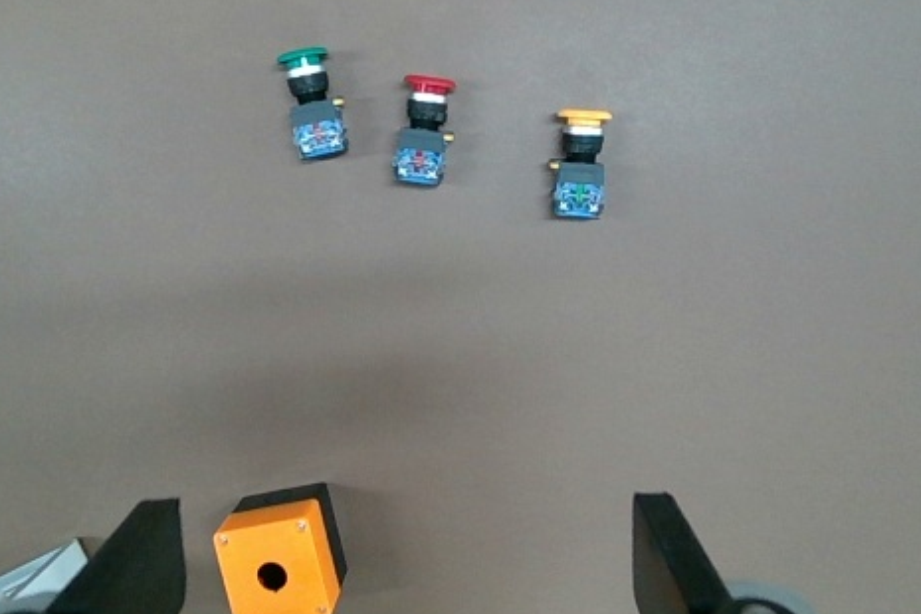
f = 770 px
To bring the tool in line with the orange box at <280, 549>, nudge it left.
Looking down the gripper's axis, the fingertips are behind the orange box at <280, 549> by 0.36 metres.
